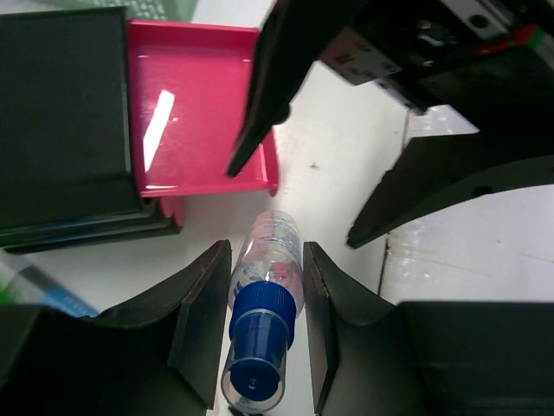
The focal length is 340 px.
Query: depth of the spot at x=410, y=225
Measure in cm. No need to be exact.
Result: 45 cm
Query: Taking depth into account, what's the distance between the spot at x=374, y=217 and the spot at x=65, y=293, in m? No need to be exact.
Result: 0.39 m
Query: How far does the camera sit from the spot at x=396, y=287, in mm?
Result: 433 mm
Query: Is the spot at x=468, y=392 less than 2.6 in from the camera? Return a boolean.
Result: true
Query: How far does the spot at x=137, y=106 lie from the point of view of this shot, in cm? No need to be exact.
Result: 29 cm
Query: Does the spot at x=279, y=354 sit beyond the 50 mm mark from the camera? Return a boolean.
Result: true
